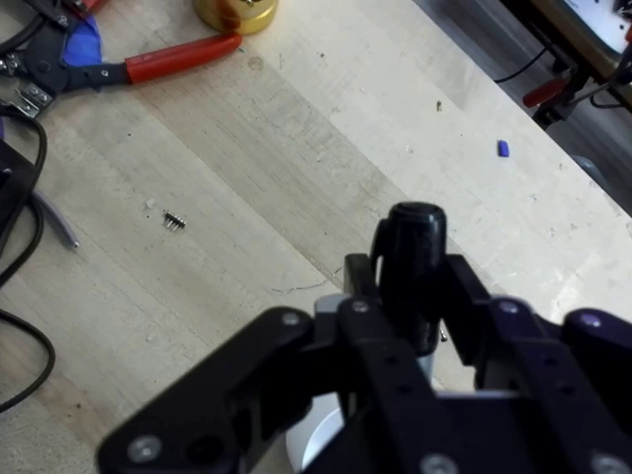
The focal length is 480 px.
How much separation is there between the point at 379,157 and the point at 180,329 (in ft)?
0.648

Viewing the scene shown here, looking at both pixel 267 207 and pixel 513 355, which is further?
pixel 267 207

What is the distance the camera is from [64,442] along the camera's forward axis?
0.304m

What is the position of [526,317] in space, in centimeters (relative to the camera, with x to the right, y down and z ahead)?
(5.4, 2.1, 12.3)

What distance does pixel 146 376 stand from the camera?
32.0 cm

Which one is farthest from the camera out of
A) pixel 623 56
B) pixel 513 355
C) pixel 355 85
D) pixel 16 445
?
pixel 623 56

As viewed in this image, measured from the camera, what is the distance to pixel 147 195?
0.339 metres

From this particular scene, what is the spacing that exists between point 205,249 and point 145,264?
4.1 centimetres

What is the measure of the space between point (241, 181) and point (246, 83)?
3.03 inches

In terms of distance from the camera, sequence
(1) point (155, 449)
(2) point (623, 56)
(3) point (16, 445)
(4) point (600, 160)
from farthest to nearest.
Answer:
(4) point (600, 160) > (2) point (623, 56) > (3) point (16, 445) > (1) point (155, 449)

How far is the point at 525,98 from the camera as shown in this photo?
709mm

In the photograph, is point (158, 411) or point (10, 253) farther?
point (10, 253)

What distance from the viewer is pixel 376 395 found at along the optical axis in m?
0.087

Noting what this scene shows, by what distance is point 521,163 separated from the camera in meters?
0.409

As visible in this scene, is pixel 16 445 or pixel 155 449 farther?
pixel 16 445

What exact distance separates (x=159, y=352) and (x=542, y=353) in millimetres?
276

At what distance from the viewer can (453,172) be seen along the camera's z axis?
0.394m

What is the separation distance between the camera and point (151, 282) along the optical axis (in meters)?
0.330

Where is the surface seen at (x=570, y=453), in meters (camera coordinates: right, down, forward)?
(0.038, 0.032, 0.071)

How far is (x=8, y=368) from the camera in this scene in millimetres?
304

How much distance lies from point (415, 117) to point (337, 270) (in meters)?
0.143

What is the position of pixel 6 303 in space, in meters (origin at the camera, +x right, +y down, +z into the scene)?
(-0.197, 0.042, 0.310)

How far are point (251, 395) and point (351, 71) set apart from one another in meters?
0.335
